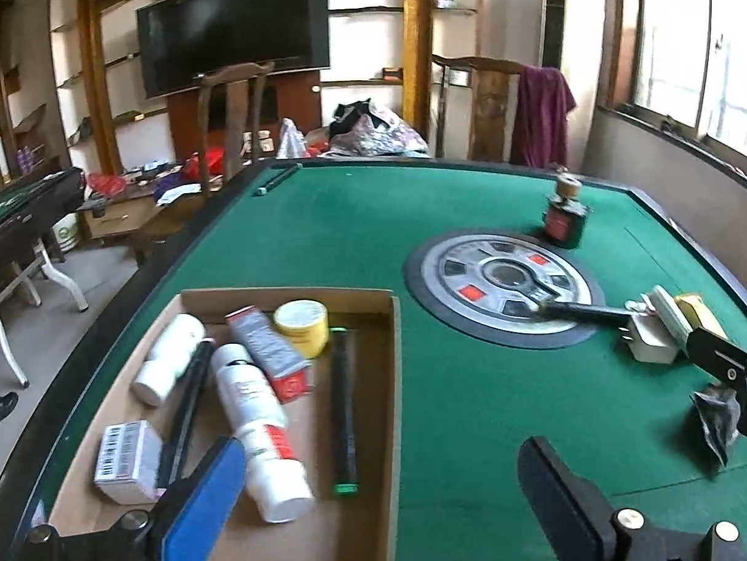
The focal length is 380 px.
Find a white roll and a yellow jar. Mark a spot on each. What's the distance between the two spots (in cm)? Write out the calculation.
White roll: pixel (171, 352), depth: about 26.3 cm
Yellow jar: pixel (303, 327), depth: about 28.1 cm
Gap across the image: about 10.7 cm
Depth gap = 28.1 - 26.3 = 1.8 cm
Distance = sqrt(gap across the image^2 + depth gap^2) = sqrt(10.7^2 + 1.8^2) = 10.9 cm
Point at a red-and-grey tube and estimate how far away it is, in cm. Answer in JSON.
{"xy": [270, 352], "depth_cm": 26.4}
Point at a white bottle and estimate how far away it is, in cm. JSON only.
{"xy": [258, 429], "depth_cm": 20.7}
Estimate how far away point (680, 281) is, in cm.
41.6
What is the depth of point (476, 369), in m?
0.30
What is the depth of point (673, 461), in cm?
21.8
